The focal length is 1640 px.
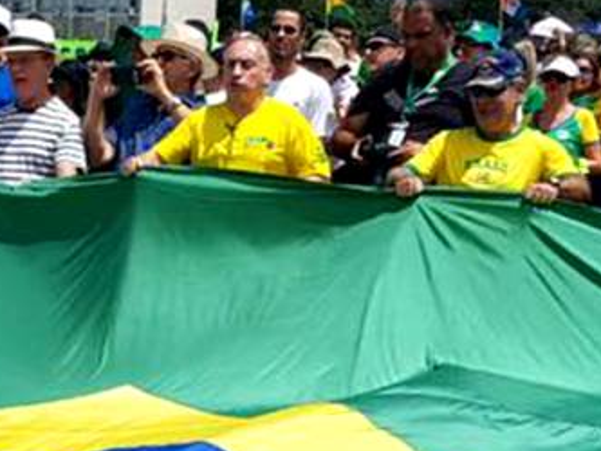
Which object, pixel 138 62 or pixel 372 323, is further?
pixel 138 62

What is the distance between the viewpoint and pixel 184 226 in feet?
20.0

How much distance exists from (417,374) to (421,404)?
0.29 meters

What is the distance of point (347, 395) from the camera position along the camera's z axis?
5486 millimetres

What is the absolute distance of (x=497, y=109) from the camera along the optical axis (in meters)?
5.99

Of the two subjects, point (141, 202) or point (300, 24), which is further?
point (300, 24)

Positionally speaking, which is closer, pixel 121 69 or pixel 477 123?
pixel 477 123

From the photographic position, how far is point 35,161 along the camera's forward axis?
6.87m

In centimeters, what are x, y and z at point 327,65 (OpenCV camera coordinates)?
(16, -92, 940)

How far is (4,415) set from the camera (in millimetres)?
5759

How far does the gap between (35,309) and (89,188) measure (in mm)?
505

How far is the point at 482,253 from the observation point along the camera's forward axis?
18.8ft

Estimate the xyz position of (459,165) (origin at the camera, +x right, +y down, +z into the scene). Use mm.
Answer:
(589, -224, 6047)

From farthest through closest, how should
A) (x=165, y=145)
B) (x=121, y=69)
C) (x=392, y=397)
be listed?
(x=121, y=69) > (x=165, y=145) > (x=392, y=397)

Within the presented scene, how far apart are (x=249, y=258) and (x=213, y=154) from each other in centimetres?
59

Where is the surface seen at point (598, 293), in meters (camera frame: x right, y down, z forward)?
(1.01, 0.23, 5.53)

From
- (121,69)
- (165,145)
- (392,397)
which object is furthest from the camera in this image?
(121,69)

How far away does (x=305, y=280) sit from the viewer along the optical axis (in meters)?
5.87

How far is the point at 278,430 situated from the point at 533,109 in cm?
278

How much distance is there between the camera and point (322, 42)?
9743 mm

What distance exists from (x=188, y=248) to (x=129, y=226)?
265 mm

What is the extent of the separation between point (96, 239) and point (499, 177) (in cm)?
155

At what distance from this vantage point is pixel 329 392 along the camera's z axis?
5.52m
